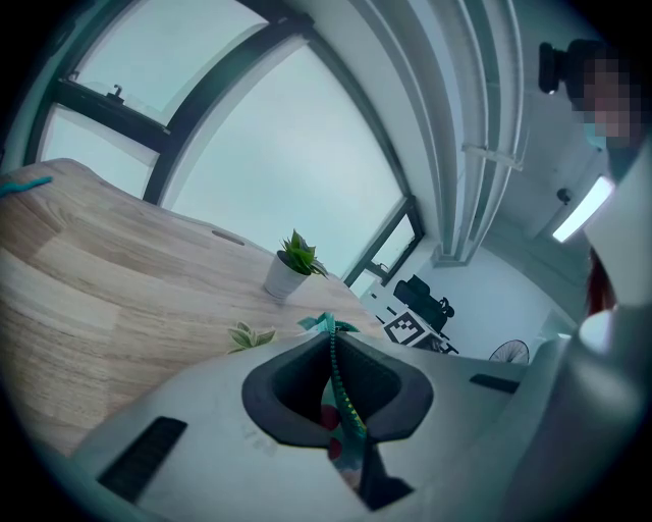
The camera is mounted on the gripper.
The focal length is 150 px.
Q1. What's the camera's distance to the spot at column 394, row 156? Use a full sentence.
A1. Relative to the camera, the spot at column 394, row 156 sits at a depth of 104.0cm.

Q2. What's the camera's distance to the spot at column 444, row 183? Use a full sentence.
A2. Relative to the camera, the spot at column 444, row 183 sits at a depth of 116.5cm.

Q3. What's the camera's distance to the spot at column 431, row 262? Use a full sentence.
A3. Relative to the camera, the spot at column 431, row 262 sits at a depth of 237.2cm.

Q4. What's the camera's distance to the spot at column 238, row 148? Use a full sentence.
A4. Relative to the camera, the spot at column 238, row 148 sits at a depth of 59.3cm.

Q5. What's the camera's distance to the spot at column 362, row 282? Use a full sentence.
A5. Relative to the camera, the spot at column 362, row 282 sits at a depth of 188.2cm.

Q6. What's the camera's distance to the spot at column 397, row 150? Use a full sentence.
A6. Relative to the camera, the spot at column 397, row 150 sits at a depth of 97.6cm.

